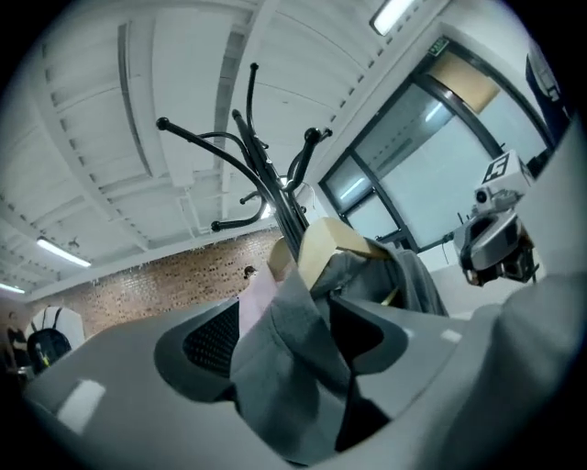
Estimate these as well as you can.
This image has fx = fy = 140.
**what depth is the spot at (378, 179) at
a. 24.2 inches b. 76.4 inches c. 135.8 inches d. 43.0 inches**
b.

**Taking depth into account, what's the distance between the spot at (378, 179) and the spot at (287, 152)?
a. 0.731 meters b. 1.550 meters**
b.

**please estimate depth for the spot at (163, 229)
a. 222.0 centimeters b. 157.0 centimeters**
a.

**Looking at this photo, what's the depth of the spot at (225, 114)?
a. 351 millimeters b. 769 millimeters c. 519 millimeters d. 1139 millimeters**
d.

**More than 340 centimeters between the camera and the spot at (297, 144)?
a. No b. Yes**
a.

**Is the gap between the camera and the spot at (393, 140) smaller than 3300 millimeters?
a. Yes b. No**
a.

